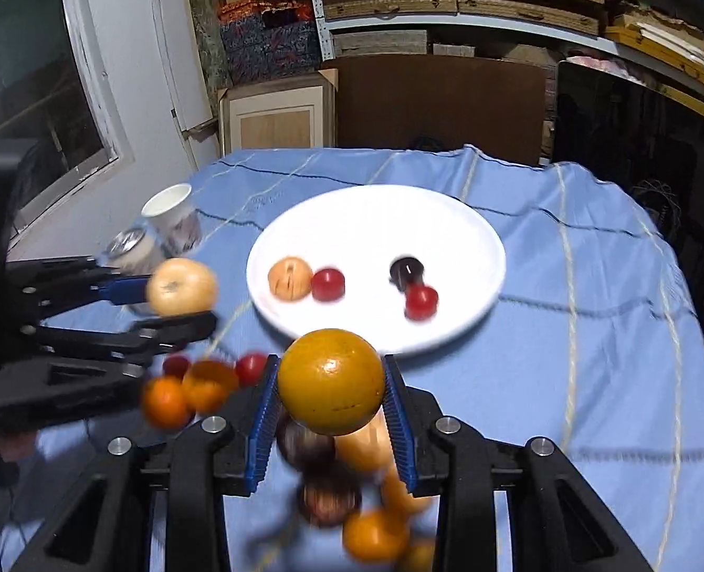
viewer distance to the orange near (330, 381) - 9.8 cm
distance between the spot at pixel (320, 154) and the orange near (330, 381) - 57.7 cm
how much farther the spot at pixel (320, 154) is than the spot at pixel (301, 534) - 43.1 cm
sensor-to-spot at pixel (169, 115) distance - 118.2 cm
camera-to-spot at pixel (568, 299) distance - 27.8 cm
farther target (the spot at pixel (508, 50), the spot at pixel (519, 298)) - the spot at pixel (508, 50)
